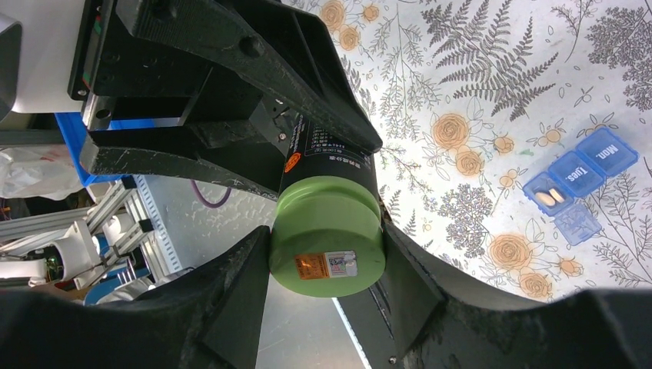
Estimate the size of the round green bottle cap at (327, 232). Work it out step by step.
True span ~ 5.3 cm
Edges: (327, 176), (327, 297)
Span in pixels = 297 - 176 = 121 px
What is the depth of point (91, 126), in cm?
15.2
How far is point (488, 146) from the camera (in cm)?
35.6
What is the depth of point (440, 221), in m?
0.396
